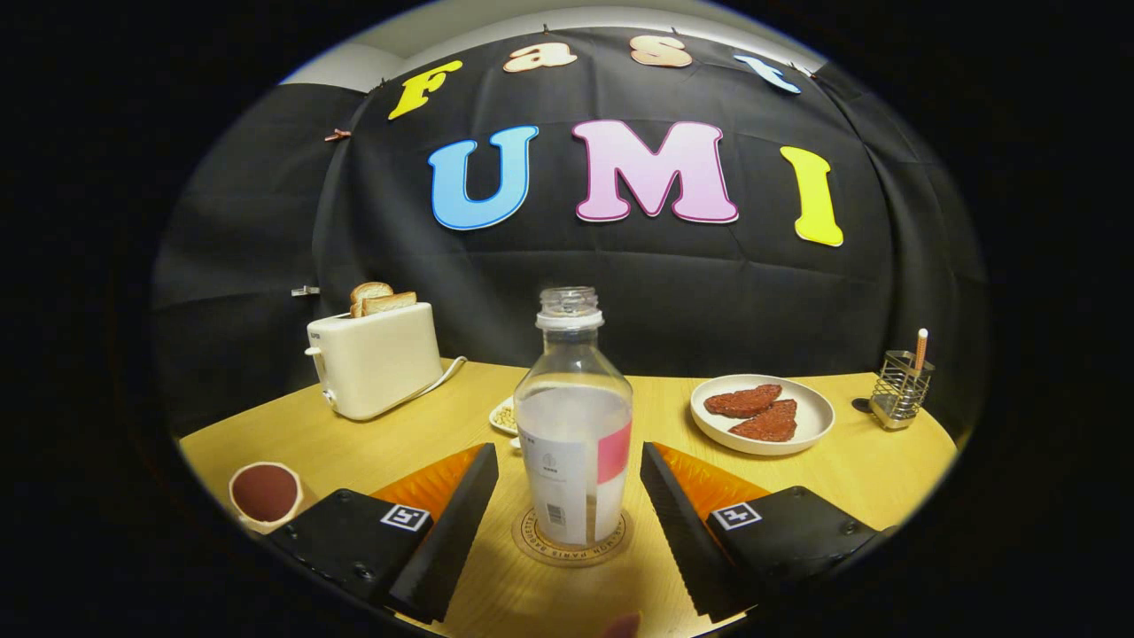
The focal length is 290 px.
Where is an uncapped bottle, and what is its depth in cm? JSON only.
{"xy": [575, 424], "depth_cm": 11.0}
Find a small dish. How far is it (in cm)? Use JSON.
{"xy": [504, 416], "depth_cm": 32.1}
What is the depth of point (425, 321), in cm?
45.2
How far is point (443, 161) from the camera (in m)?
0.60
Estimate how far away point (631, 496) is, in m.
0.18
